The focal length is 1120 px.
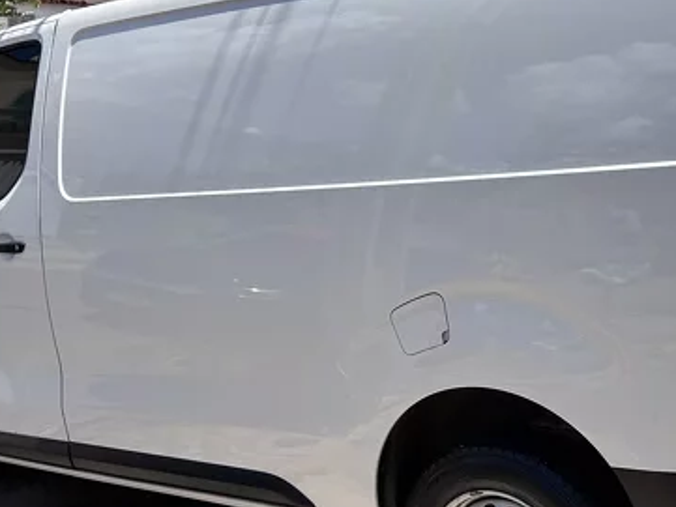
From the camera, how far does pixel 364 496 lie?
11.6 feet

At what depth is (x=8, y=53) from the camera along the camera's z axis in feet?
15.0

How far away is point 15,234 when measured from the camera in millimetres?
4355

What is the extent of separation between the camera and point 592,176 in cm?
286

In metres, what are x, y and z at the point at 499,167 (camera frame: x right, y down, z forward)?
(0.44, -0.23, 3.05)

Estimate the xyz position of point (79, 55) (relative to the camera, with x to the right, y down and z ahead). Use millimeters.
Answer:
(-948, -729, 4258)

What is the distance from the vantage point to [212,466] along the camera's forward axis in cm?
392

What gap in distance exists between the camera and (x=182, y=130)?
12.6 ft

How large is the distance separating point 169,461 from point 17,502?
1.62 m

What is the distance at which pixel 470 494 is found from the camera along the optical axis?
324cm

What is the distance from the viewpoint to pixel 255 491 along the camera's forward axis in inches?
150

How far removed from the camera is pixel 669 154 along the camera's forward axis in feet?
9.00

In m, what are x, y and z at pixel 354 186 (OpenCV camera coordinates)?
(0.05, -0.20, 3.36)
